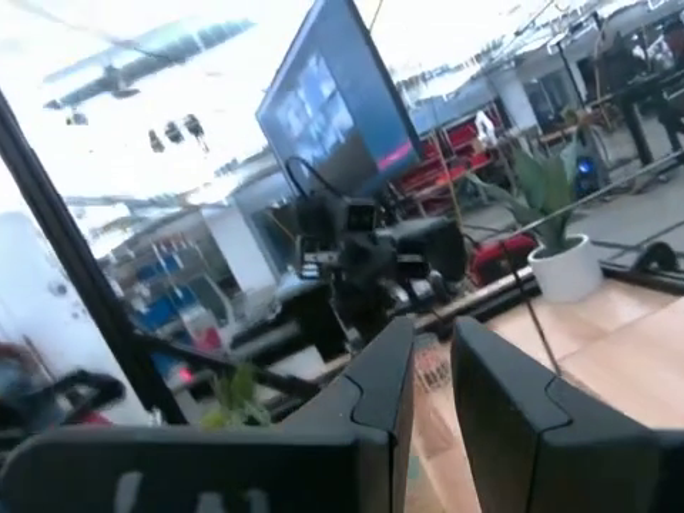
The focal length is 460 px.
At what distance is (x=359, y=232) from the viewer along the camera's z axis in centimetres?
64.0

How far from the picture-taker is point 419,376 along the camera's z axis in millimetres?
614

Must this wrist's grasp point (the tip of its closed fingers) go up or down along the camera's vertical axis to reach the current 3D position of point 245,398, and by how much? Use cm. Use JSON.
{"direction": "down", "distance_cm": 19.8}

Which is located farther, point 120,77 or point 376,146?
point 120,77

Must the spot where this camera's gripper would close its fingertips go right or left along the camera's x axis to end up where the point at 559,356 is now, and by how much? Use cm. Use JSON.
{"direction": "right", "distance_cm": 24.4}

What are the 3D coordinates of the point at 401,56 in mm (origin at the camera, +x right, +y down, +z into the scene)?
(574, -1912, 4309)

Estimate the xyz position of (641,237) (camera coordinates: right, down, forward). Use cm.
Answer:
(214.6, -13.8, 302.8)

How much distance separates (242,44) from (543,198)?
4.007 metres

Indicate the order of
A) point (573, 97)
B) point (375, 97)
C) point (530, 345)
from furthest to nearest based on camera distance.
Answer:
point (573, 97) → point (375, 97) → point (530, 345)

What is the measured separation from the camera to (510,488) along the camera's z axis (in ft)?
0.214

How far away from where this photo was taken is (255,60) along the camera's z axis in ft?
13.502

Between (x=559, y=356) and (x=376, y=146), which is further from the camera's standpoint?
(x=376, y=146)

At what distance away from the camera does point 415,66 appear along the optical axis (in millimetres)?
4318

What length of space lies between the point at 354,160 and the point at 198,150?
345.7 centimetres

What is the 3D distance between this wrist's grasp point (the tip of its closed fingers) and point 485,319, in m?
0.692

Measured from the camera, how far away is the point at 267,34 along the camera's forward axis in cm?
405.2

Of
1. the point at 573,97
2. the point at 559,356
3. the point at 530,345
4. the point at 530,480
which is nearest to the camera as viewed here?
the point at 530,480

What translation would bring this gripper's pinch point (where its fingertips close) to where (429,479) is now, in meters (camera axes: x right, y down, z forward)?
(0.064, 0.201, 0.333)

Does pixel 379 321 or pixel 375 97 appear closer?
pixel 379 321

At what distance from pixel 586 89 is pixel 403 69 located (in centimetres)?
175.9

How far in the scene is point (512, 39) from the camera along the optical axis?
416.0 cm

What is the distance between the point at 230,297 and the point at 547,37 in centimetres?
384.6

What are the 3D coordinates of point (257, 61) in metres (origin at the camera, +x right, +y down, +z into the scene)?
(-0.732, -1.716, 4.121)

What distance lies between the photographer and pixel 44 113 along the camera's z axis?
3908mm

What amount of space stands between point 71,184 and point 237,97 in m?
1.560

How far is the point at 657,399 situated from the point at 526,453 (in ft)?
1.114

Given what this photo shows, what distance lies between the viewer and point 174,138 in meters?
4.218
